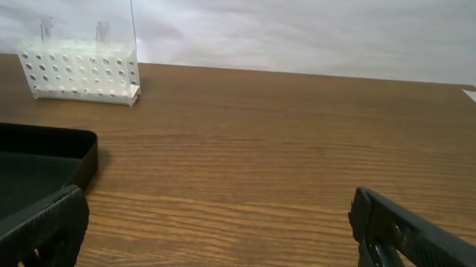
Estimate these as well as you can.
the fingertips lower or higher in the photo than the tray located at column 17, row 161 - lower
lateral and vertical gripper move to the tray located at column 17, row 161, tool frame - left 0.259 metres; down 0.137 metres
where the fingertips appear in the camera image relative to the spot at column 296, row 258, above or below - above
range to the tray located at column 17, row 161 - 0.345 metres
